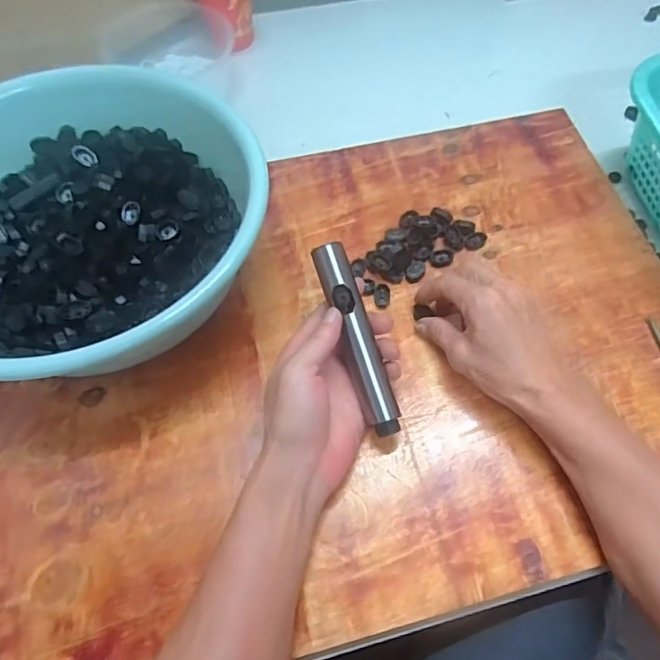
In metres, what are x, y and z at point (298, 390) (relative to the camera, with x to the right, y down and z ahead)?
(-0.020, 0.041, 0.346)

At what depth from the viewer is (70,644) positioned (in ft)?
1.133

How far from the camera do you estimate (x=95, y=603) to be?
1.175 feet

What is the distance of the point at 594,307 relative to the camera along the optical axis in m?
0.444

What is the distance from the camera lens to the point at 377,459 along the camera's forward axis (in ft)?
1.294

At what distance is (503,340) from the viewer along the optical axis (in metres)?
0.364

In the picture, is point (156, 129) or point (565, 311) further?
point (156, 129)

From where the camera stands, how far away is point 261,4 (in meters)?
0.673

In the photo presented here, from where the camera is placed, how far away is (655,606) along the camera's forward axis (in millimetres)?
298

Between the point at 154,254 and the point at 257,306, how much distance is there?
0.342 ft

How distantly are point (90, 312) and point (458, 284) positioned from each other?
0.288 m

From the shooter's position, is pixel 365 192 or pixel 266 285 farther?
pixel 365 192

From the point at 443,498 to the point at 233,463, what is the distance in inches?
6.41

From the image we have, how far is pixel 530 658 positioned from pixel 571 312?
284mm

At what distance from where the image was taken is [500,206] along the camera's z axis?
51.2 cm

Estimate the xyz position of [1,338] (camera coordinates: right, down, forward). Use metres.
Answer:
(-0.248, 0.008, 0.417)

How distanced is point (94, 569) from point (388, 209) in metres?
0.395

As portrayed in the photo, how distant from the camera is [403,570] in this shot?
0.353 metres

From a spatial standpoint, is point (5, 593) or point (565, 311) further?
point (565, 311)

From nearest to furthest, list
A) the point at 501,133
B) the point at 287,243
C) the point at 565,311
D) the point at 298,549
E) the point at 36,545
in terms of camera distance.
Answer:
the point at 298,549, the point at 36,545, the point at 565,311, the point at 287,243, the point at 501,133

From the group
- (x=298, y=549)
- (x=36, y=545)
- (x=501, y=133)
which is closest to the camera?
(x=298, y=549)

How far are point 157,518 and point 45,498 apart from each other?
0.087 meters

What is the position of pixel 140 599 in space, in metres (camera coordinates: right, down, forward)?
(-0.129, 0.186, 0.356)
